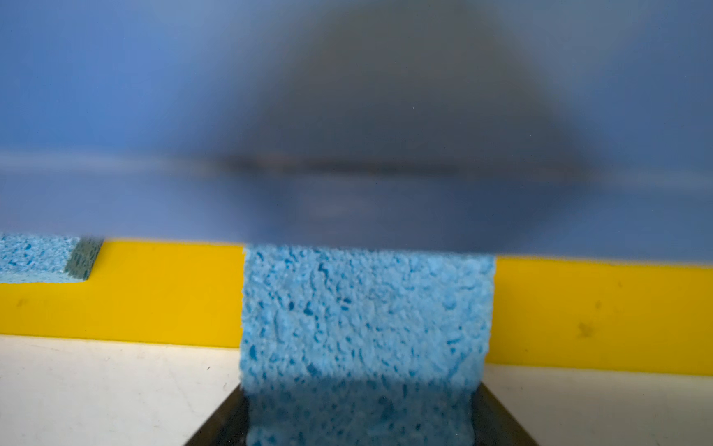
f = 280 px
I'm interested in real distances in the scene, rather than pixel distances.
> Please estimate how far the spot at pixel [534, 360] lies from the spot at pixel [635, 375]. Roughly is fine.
Straight line: 2 inches.
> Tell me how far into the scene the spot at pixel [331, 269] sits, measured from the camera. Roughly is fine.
3 inches or so.
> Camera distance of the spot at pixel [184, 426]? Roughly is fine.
That's 5 inches.
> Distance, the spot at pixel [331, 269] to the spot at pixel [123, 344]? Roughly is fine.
My estimate is 6 inches.
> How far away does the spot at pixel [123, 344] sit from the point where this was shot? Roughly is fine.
6 inches or so.
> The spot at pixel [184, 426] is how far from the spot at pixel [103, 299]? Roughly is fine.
Somewhere around 3 inches.
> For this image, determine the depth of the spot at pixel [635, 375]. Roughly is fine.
I'd estimate 5 inches.
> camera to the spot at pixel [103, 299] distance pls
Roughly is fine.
Approximately 6 inches.
